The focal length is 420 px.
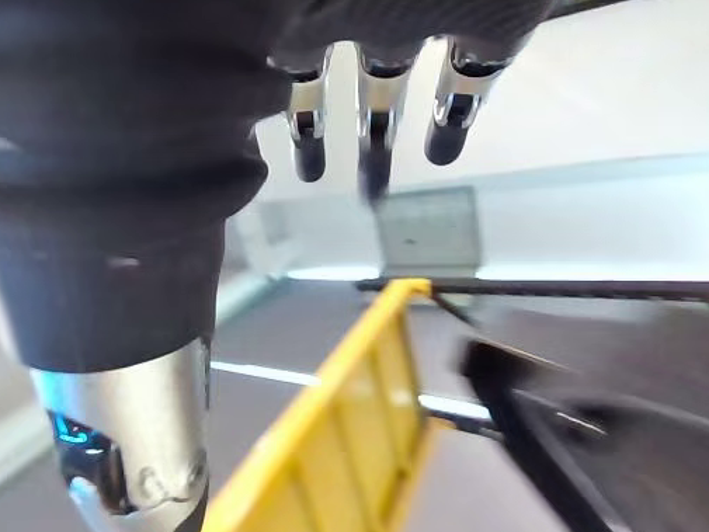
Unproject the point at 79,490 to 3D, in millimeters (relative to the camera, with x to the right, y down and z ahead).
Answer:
(-47, 39, 69)

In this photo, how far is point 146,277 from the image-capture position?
59mm

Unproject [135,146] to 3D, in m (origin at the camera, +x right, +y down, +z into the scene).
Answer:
(-0.025, -0.013, 0.046)

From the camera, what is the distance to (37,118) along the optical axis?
39 millimetres

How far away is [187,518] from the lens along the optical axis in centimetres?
7.9

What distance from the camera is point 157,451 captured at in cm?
6.8

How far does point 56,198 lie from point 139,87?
0.016m

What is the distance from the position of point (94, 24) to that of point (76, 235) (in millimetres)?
23

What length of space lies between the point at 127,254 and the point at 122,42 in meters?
0.026

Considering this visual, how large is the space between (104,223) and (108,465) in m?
0.042

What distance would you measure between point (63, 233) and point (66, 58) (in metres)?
0.020

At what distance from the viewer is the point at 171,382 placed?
0.065 metres

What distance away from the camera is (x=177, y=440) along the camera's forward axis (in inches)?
2.76

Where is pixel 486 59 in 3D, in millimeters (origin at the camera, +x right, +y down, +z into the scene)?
(32, -50, 108)

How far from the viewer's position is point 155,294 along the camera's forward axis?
0.199 ft

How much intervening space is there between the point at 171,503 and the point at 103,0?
78 mm

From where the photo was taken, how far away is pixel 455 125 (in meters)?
0.189

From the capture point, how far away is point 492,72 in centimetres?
13.7
